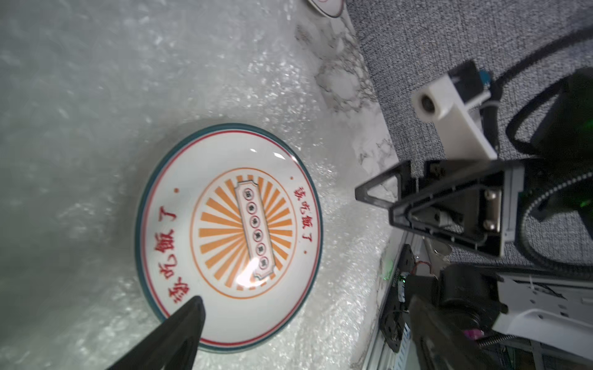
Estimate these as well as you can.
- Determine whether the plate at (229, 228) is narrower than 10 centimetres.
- no
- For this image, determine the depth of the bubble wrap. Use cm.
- 14.3 centimetres
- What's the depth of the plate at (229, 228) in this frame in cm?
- 18.4 centimetres
